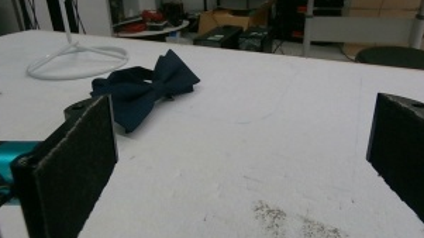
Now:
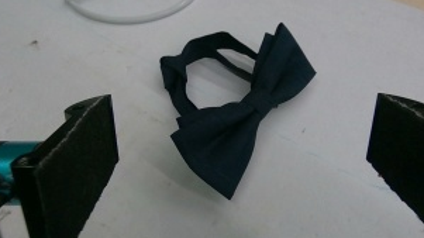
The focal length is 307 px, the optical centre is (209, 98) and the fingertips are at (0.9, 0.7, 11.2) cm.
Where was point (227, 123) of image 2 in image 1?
[130, 94]
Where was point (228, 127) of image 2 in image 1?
[131, 97]
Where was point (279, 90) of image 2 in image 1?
[170, 82]
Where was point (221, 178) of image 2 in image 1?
[127, 121]
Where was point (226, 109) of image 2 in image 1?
[131, 86]
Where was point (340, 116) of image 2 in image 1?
[217, 99]
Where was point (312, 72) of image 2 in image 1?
[196, 78]
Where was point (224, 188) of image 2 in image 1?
[128, 126]
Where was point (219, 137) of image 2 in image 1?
[126, 101]
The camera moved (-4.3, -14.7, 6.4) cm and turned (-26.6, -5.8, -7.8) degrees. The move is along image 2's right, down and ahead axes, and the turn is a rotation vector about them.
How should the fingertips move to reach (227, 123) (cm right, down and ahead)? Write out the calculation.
Same point in image 1: (130, 94)
Lens distortion: small
Without the rotation = (130, 94) rotated by (26.6, 5.8, 7.8) degrees = (167, -69)
Parallax in y = -69 - 123 = -192 px
Pixels from centre = -69 - 98 = -167 px
Depth = (focal length · move down - pixels from centre · move ahead) / parallax = (307 · (-14.7) - (-167) · 6.4) / (-192) = (-4512.9 - (-1068.8)) / (-192) = -3444.1 / (-192) = 17.9 cm
Right of the camera = (x - centre x) · depth / focal length = (227 - 209) · 17.9 / 307 = 1.0 cm
Down from the camera = (y - centre y) · depth / focal length = (123 - 98) · 17.9 / 307 = 1.5 cm
Offset = (right, down, depth) - fingertips = (1.0, 1.5, 17.9) - (0.9, 0.7, 11.2) = (0.1, 0.8, 6.7) cm
Between the fingers? no
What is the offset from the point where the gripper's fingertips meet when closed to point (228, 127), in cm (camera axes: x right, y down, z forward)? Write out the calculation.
Same point in image 1: (131, 97)
Lens distortion: small
Without the rotation = (131, 97) rotated by (26.6, 5.8, 7.8) degrees = (168, -65)
Parallax in y = -65 - 127 = -192 px
Pixels from centre = -65 - 98 = -163 px
Depth = (focal length · move down - pixels from centre · move ahead) / parallax = (307 · (-14.7) - (-163) · 6.4) / (-192) = (-4512.9 - (-1043.2)) / (-192) = -3469.7 / (-192) = 18.1 cm
Right of the camera = (x - centre x) · depth / focal length = (228 - 209) · 18.1 / 307 = 1.1 cm
Down from the camera = (y - centre y) · depth / focal length = (127 - 98) · 18.1 / 307 = 1.7 cm
Offset = (right, down, depth) - fingertips = (1.1, 1.7, 18.1) - (0.9, 0.7, 11.2) = (0.2, 1.0, 6.9) cm
Between the fingers? no
